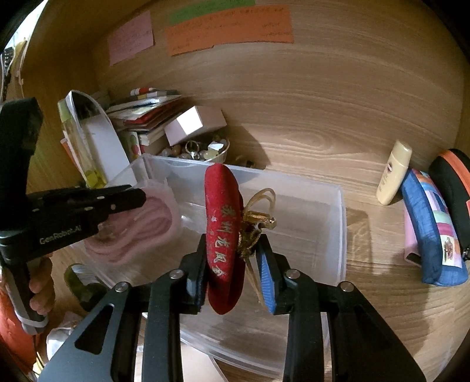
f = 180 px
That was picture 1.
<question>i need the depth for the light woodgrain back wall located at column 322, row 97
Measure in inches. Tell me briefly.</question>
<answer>8.1 in or so.</answer>
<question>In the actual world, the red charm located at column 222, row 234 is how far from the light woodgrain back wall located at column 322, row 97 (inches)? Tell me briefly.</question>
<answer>9.4 in</answer>
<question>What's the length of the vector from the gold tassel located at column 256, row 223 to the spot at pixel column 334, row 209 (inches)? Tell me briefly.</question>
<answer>Approximately 3.6 in.</answer>
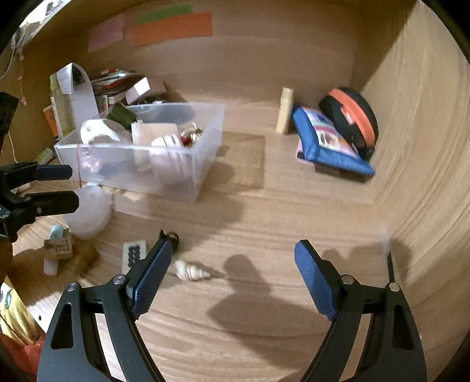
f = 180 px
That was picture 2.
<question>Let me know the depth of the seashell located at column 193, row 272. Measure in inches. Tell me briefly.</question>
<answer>I'd estimate 5.4 in.</answer>
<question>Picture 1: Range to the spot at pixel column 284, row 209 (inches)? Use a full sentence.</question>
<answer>The camera is 7.8 in from the spot at pixel column 284, row 209.</answer>
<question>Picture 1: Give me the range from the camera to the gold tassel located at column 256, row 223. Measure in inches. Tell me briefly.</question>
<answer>It's 4.3 in away.</answer>
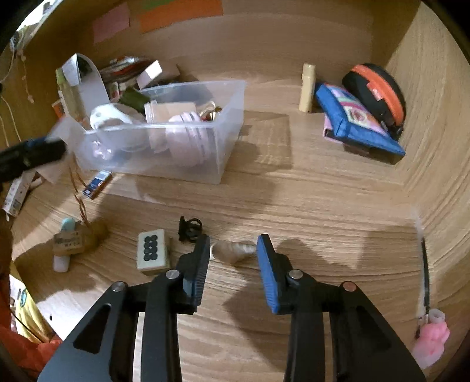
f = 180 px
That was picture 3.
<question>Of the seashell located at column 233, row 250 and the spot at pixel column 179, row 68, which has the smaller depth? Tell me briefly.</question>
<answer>The seashell located at column 233, row 250 is nearer.</answer>
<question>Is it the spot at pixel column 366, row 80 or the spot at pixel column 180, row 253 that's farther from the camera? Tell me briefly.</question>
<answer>The spot at pixel column 366, row 80 is farther.</answer>
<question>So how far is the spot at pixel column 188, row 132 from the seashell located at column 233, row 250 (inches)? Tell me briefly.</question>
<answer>Best guess: 4.1 in.</answer>
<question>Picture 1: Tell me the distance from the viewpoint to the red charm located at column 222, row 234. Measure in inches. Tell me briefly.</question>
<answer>Looks like 3.4 in.</answer>
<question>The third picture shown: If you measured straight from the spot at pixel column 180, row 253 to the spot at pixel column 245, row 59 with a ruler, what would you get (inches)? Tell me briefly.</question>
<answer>It's about 14.7 in.</answer>
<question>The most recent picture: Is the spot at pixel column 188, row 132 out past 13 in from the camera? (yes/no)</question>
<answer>no</answer>
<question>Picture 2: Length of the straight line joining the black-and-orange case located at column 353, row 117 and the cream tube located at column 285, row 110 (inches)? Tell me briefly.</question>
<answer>I get 5.7 in.</answer>
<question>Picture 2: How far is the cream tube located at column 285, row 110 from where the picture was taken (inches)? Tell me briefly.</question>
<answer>Maybe 12.6 in.</answer>
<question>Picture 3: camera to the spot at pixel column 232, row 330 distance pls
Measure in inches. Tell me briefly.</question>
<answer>It's about 3.9 in away.</answer>
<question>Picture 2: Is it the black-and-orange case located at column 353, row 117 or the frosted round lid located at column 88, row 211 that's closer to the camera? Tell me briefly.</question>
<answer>The frosted round lid is the nearer one.</answer>
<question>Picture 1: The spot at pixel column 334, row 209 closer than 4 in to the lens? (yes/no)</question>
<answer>no</answer>
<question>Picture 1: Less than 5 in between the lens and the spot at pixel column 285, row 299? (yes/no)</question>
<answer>yes</answer>
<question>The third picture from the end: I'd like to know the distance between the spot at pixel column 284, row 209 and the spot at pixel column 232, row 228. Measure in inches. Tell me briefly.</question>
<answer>It comes to 4.9 in.</answer>
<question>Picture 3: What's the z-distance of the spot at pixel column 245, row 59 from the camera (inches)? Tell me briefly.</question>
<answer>That's 11.8 in.</answer>
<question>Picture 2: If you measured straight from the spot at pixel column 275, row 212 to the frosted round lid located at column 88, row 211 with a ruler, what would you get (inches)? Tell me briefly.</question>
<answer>~8.5 in</answer>
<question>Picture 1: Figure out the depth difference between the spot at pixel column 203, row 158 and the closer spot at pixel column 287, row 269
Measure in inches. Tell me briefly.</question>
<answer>Close to 6.6 in.</answer>
